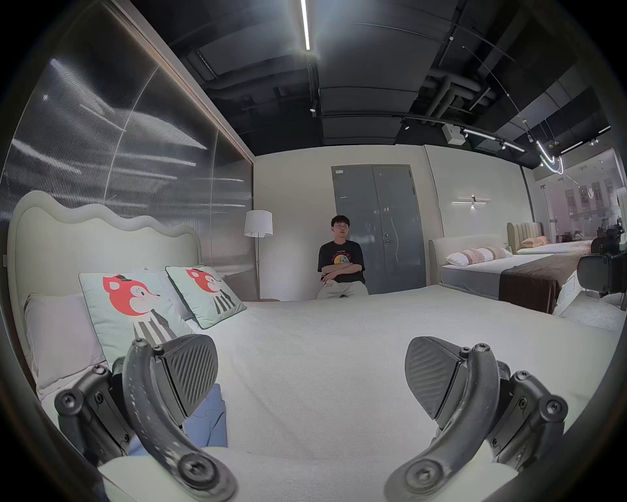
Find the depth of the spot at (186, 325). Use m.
0.598
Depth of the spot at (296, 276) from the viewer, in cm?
286.2
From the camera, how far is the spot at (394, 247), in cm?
283.8
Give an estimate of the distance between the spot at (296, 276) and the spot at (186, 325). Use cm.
227.9
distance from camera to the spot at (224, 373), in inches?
15.9
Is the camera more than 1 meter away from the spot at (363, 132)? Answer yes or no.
Yes
